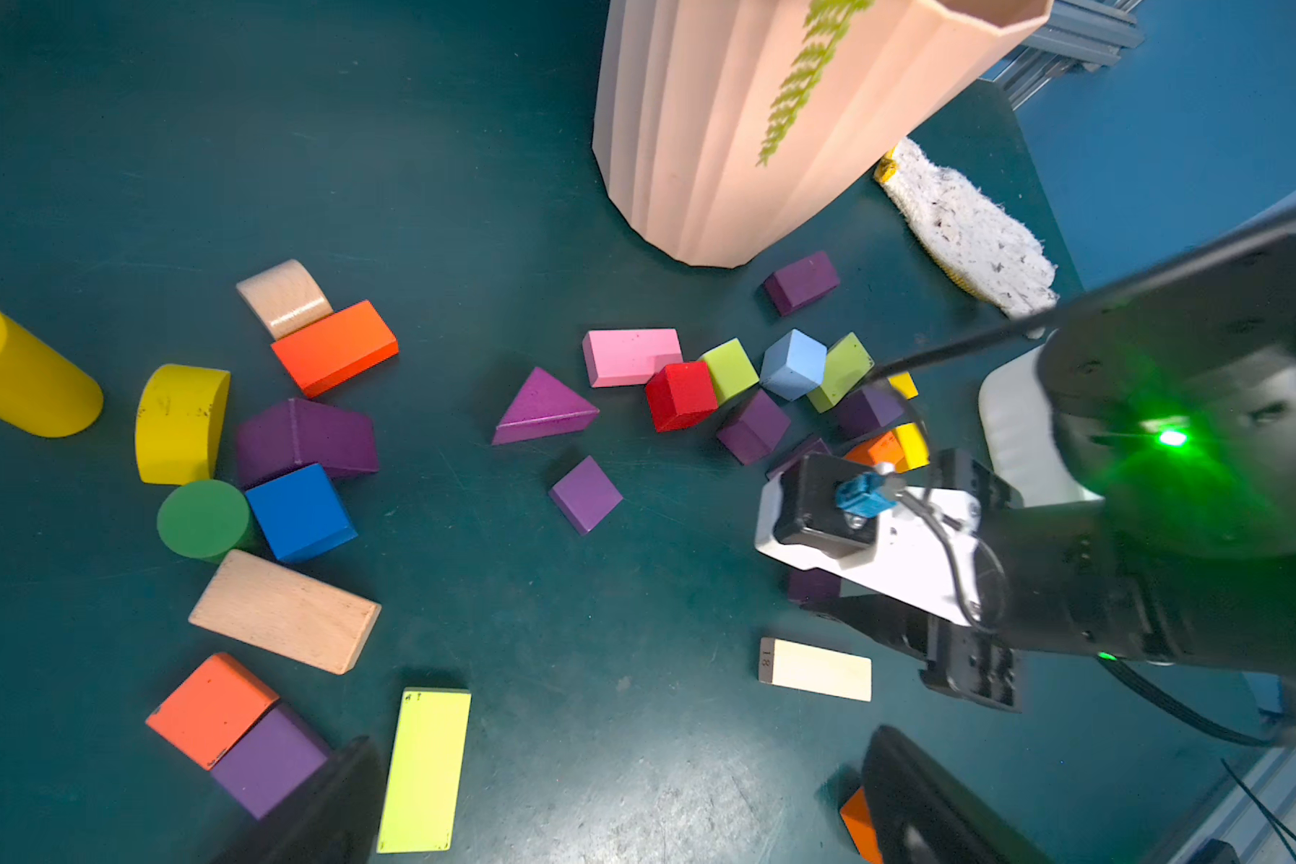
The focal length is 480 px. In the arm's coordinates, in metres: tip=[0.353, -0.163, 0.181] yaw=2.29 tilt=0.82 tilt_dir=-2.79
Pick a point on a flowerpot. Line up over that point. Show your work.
Flowerpot: pixel (724, 146)
Going straight down, the gripper lands at: (498, 670)
Gap right in the picture ≈ 0.079 m
Gap up in the picture ≈ 0.233 m
Picture right, in the arm's axes = (cos(yaw), sin(yaw)) = (cos(2.29), sin(2.29)) = (-0.659, 0.752)
Picture up, in the arm's axes = (-sin(yaw), cos(yaw)) = (-0.752, -0.659)
Move = gap right × picture right + gap up × picture up = 0.079 × (-0.659, 0.752) + 0.233 × (-0.752, -0.659) = (-0.227, -0.094) m
New position = tip + move = (0.353, -0.163) + (-0.227, -0.094) = (0.126, -0.257) m
Distance to move = √((-0.227)² + (-0.094)²) = 0.246 m
Lined up before moving (within 0.02 m)? 0.246 ≥ 0.02, so no
